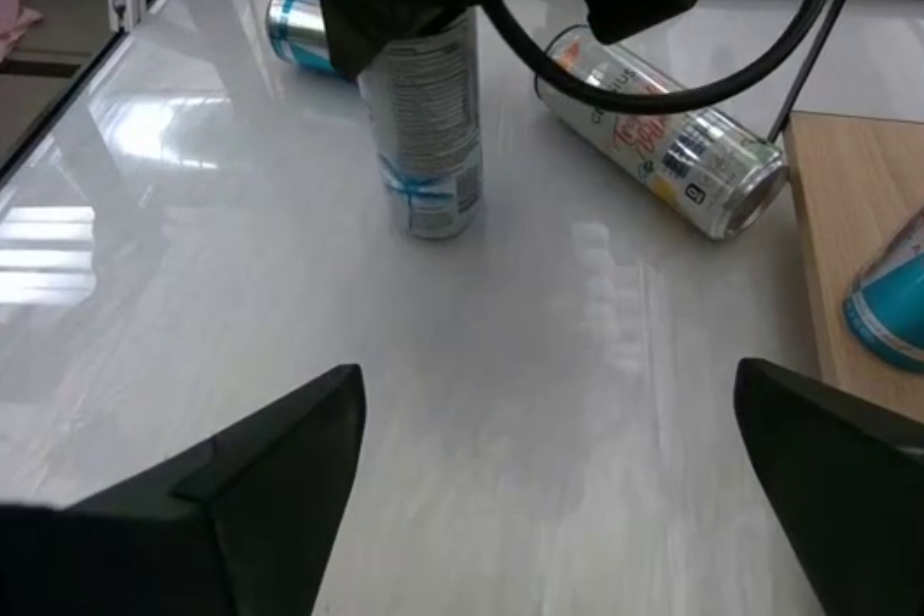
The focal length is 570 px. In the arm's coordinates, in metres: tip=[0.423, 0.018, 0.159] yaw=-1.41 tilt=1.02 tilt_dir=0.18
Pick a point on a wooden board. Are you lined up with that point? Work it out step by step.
Wooden board: pixel (868, 161)
Going straight down, the gripper lands at: (526, 573)
Error right in the picture ≈ 0.187 m
Error up in the picture ≈ 0.190 m
Picture right, in the arm's axes = (cos(yaw), sin(yaw)) = (cos(-1.41), sin(-1.41)) = (0.160, -0.987)
Picture up, in the arm's axes = (-sin(yaw), cos(yaw)) = (0.987, 0.160)
Move = error right × picture right + error up × picture up = 0.187 × (0.160, -0.987) + 0.190 × (0.987, 0.160) = (0.217, -0.154) m
New position = tip + move = (0.423, 0.018) + (0.217, -0.154) = (0.640, -0.136) m
Distance to move = √(0.217² + (-0.154)²) = 0.266 m
Lined up (within 0.02 m)? 0.266 ≥ 0.02, so no
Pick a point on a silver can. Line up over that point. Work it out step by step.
Silver can: pixel (296, 23)
Going straight down, the gripper lands at: (526, 573)
Error right in the picture ≈ -0.147 m
Error up in the picture ≈ 0.328 m
Picture right, in the arm's axes = (cos(yaw), sin(yaw)) = (cos(-1.41), sin(-1.41)) = (0.160, -0.987)
Picture up, in the arm's axes = (-sin(yaw), cos(yaw)) = (0.987, 0.160)
Move = error right × picture right + error up × picture up = -0.147 × (0.160, -0.987) + 0.328 × (0.987, 0.160) = (0.300, 0.198) m
New position = tip + move = (0.423, 0.018) + (0.300, 0.198) = (0.723, 0.216) m
Distance to move = √(0.300² + 0.198²) = 0.359 m
Already lined up (within 0.02 m)? 0.359 ≥ 0.02, so no
